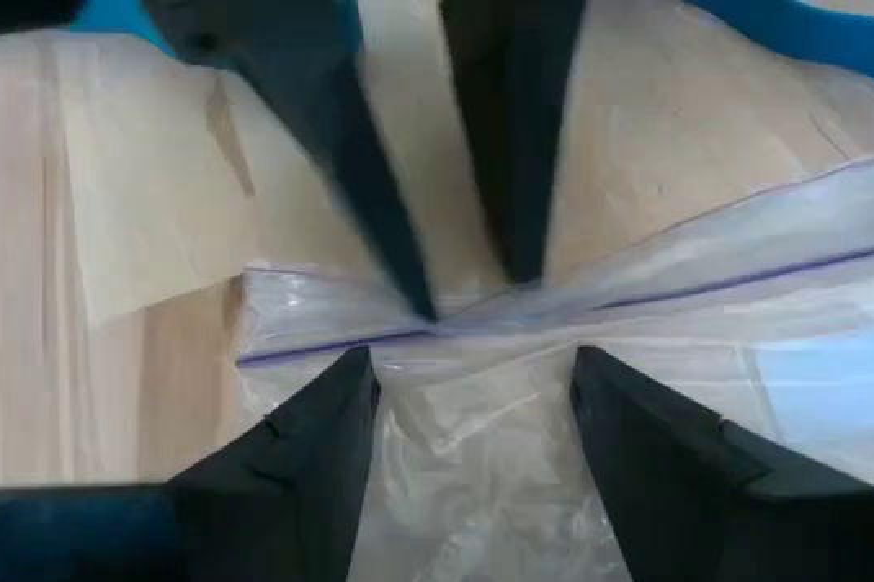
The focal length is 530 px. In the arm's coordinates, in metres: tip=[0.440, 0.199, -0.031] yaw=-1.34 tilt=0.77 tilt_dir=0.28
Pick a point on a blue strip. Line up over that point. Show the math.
Blue strip: pixel (863, 43)
Where the gripper would land: (484, 387)
Offset right in the image ≈ 0.105 m
Offset up in the image ≈ 0.091 m
Image right, in the arm's axes = (cos(yaw), sin(yaw)) = (cos(-1.34), sin(-1.34)) = (0.229, -0.973)
Image up, in the arm's axes = (-sin(yaw), cos(yaw)) = (0.973, 0.229)
Move = offset right × image right + offset up × image up = 0.105 × (0.229, -0.973) + 0.091 × (0.973, 0.229) = (0.113, -0.081) m
Goal = tip + move = (0.440, 0.199) + (0.113, -0.081) = (0.553, 0.118) m
Distance to move = √(0.113² + (-0.081)²) = 0.139 m
Lined up before the move (within 0.02 m)? 0.139 ≥ 0.02, so no
